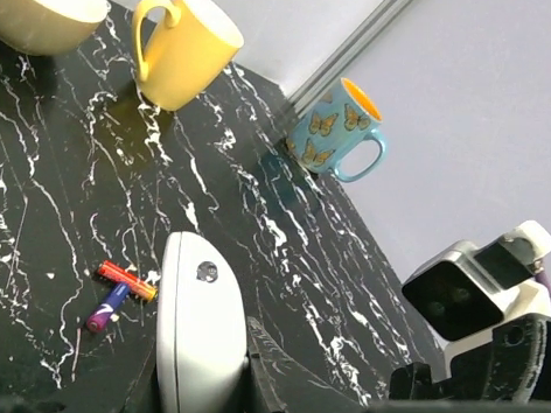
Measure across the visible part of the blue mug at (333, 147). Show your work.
Actual size ≈ 12.7 cm
Opposite edges: (312, 170), (374, 105)
Apparent size = √((374 - 312)² + (170 - 105)²) = 90 px
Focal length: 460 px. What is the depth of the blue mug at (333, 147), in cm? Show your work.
Depth = focal length × actual size / apparent size = 460 × 12.7 / 90 = 64.9 cm
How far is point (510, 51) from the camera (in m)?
0.631
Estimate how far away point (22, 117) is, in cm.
35.2
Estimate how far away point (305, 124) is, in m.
0.657
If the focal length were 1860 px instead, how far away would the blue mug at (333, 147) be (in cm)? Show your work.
Depth = focal length × actual size / apparent size = 1860 × 12.7 / 90 = 262.5 cm
